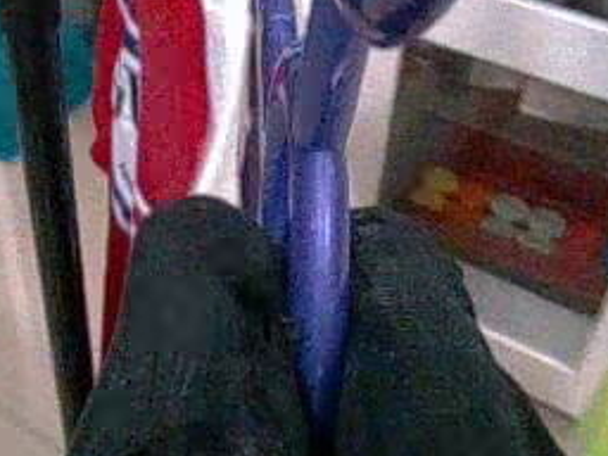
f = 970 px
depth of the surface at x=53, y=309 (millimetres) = 469
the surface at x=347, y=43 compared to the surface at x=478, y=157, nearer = surface at x=347, y=43
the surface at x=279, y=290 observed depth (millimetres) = 77
